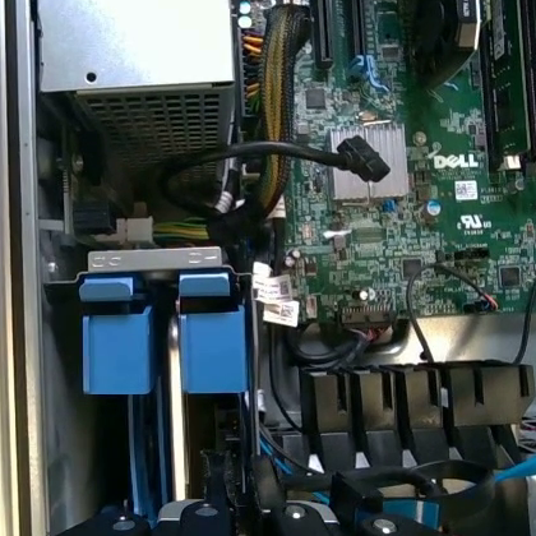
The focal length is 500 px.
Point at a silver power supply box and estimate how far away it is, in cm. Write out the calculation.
Pixel: (135, 38)
Opposite edges: (41, 72), (235, 72)
Size in pixels = 235 - 41 = 194 px
Actual size ≈ 6.2 cm
Depth = focal length × actual size / size in pixels = 500 × 6.2 / 194 = 16.0 cm
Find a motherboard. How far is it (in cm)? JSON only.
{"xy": [472, 198], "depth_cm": 30.2}
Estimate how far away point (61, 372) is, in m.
0.173
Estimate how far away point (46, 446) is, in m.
0.154
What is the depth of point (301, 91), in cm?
30.8
